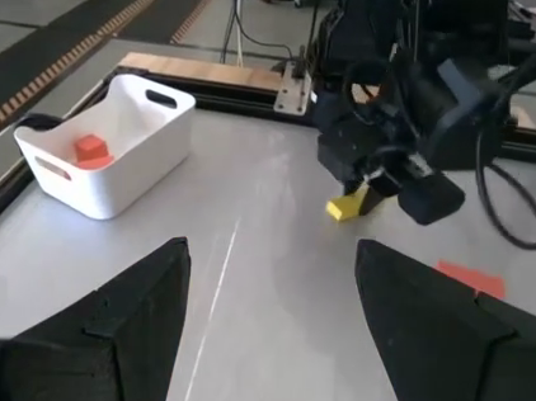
The forward offset of the block near (348, 206) from the gripper's fingertips along the gripper's pointing direction is 35.7 centimeters.
In this image, the block near (348, 206) sits on the gripper's right.
